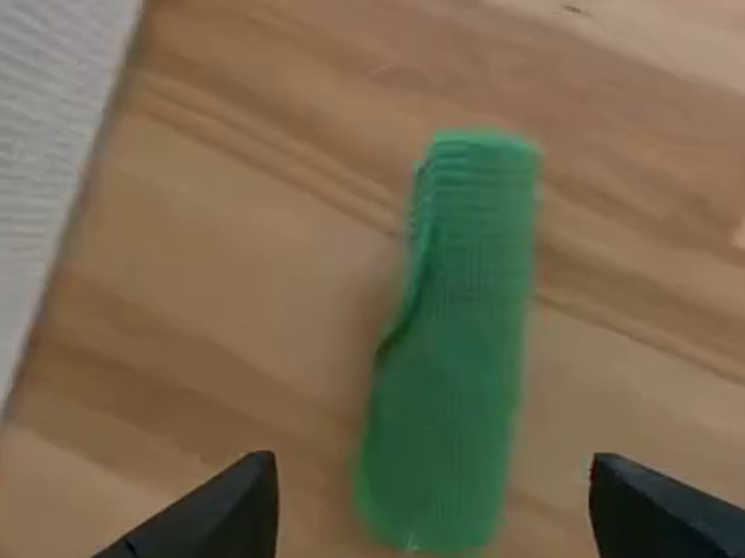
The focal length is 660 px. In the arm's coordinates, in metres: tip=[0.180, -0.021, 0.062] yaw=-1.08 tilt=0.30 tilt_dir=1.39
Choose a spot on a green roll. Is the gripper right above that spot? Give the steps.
Green roll: pixel (453, 345)
Going straight down, the gripper lands at: (475, 409)
Error right in the picture ≈ -0.005 m
Error up in the picture ≈ 0.015 m
Picture right, in the arm's axes = (cos(yaw), sin(yaw)) = (cos(-1.08), sin(-1.08)) = (0.471, -0.882)
Picture up, in the arm's axes = (-sin(yaw), cos(yaw)) = (0.882, 0.471)
Move = error right × picture right + error up × picture up = -0.005 × (0.471, -0.882) + 0.015 × (0.882, 0.471) = (0.011, 0.011) m
New position = tip + move = (0.180, -0.021) + (0.011, 0.011) = (0.191, -0.010) m
Length of the move = √(0.011² + 0.011²) = 0.016 m
Lined up (within 0.02 m)? 0.016 < 0.02, so yes
